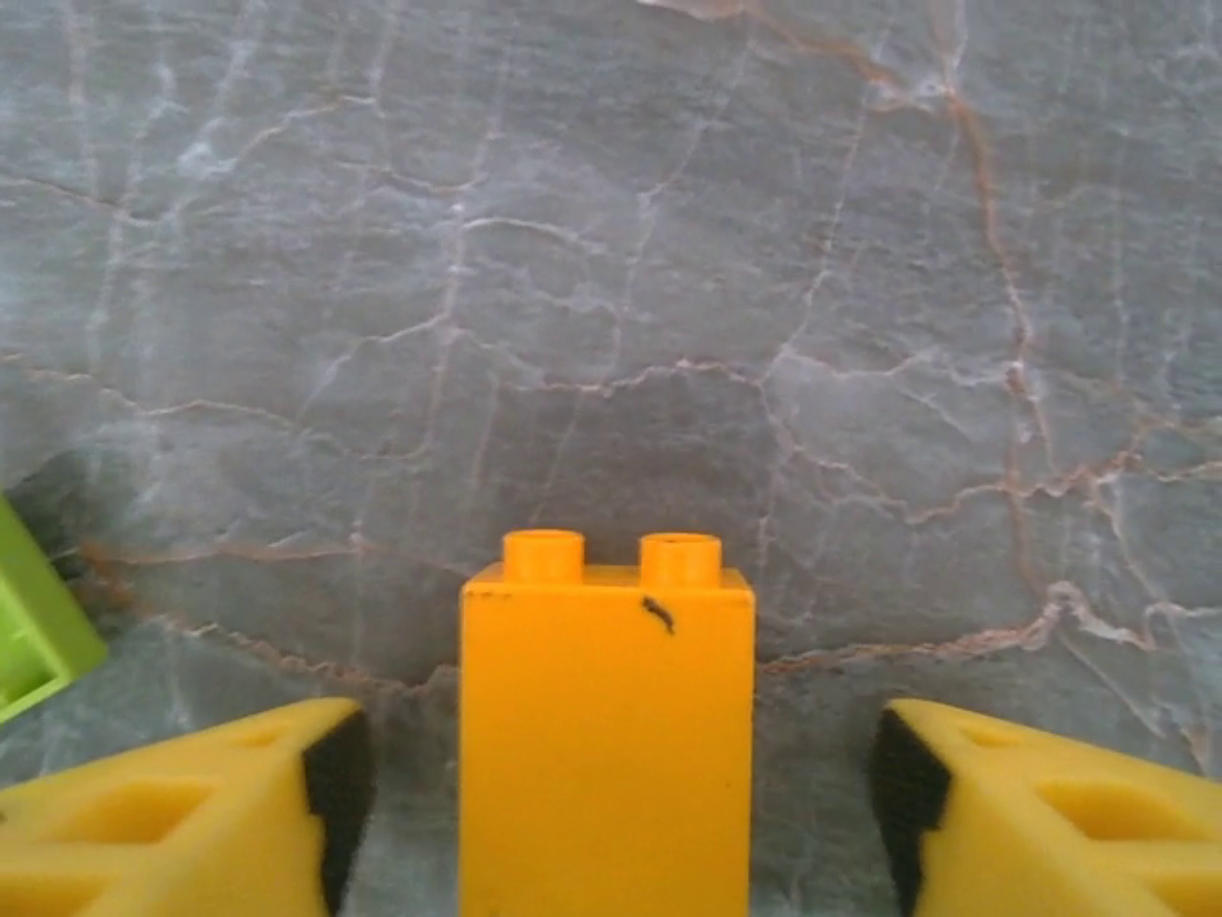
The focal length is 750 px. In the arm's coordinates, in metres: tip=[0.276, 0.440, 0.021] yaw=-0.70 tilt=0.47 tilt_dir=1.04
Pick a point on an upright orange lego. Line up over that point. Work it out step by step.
Upright orange lego: pixel (608, 711)
Spot straight below the gripper: (621, 733)
Gap right in the picture ~ 0.000 m
Gap up in the picture ~ 0.008 m
Picture right, in the arm's axes = (cos(yaw), sin(yaw)) = (cos(-0.70), sin(-0.70)) = (0.765, -0.644)
Picture up, in the arm's axes = (-sin(yaw), cos(yaw)) = (0.644, 0.765)
Move = gap right * picture right + gap up * picture up = 0.000 * (0.765, -0.644) + 0.008 * (0.644, 0.765) = (0.005, 0.006) m
Target = tip + move = (0.276, 0.440) + (0.005, 0.006) = (0.281, 0.446) m
Distance to move = sqrt(0.005**2 + 0.006**2) = 0.008 m
Lined up to begin with (within 0.02 m)? 0.008 < 0.02, so yes
